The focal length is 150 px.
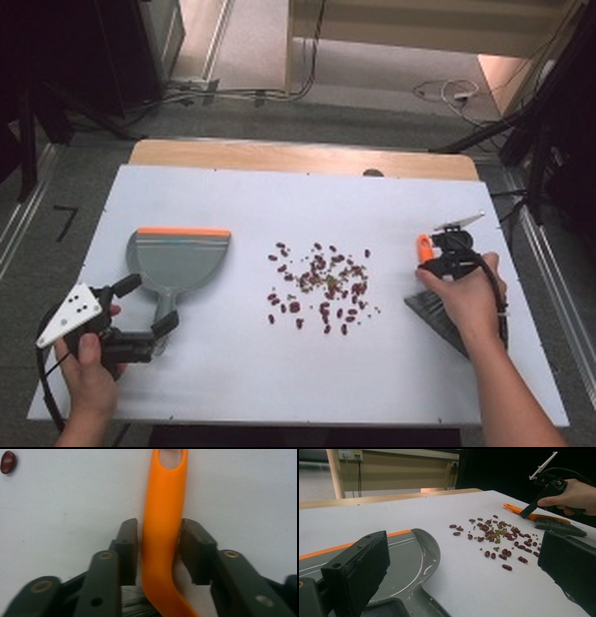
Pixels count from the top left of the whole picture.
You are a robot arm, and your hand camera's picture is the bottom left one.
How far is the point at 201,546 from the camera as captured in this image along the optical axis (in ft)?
0.230

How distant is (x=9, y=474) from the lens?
11.1 centimetres

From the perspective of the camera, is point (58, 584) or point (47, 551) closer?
point (58, 584)

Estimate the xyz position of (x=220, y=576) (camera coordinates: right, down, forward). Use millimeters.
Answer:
(31, 18, 64)

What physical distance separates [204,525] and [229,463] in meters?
0.050

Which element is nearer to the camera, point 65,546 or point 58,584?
point 58,584

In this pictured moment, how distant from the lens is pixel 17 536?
4.28 inches

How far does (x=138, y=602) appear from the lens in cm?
10.6

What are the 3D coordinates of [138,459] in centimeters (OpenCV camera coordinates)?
(-0.7, -5.4, 11.1)

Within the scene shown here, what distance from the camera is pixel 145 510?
0.099 m

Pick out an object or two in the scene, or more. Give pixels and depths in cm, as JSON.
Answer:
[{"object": "single red bean", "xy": [9, 461], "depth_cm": 10.9}, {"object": "orange handle", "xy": [164, 491], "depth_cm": 9.4}]

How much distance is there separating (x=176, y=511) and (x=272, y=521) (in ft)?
0.241

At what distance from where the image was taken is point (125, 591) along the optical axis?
105 mm

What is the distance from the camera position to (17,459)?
0.111m

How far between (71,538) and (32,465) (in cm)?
6.2

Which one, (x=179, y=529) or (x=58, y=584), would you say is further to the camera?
(x=179, y=529)

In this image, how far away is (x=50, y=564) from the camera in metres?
0.108

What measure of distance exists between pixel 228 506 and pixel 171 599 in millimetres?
76
